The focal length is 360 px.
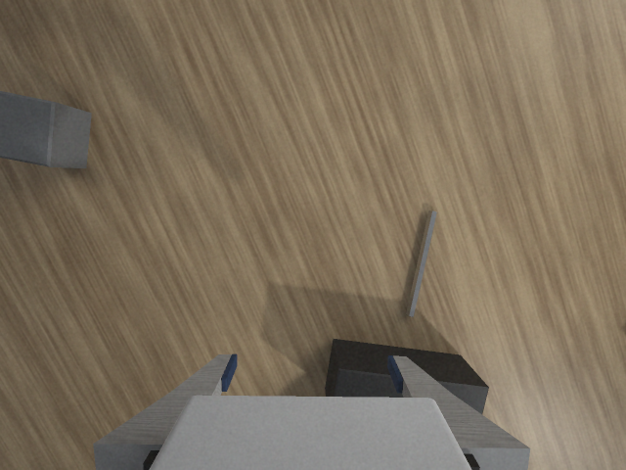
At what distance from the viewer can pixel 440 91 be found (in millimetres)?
227

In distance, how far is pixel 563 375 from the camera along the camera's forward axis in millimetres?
261

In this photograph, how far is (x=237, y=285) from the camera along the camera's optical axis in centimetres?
24.3

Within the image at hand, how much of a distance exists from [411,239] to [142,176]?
18.1cm

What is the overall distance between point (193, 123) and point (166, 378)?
0.577 feet

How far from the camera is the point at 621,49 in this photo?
226mm

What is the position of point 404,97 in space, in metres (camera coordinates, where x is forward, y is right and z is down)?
(0.227, 0.058, -0.087)

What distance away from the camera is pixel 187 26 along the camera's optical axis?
21.7 cm

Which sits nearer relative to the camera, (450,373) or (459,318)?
(450,373)

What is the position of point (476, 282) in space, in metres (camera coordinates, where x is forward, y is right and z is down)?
(0.248, 0.114, 0.033)

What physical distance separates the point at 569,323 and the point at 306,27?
0.268 m

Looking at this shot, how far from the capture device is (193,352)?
250 millimetres

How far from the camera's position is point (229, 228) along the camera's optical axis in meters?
0.237

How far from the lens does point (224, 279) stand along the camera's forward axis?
0.796 ft

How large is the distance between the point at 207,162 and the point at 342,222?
96mm

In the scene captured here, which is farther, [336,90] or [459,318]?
[459,318]

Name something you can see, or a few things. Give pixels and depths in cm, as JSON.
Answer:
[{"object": "block", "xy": [374, 379], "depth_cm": 21.2}]
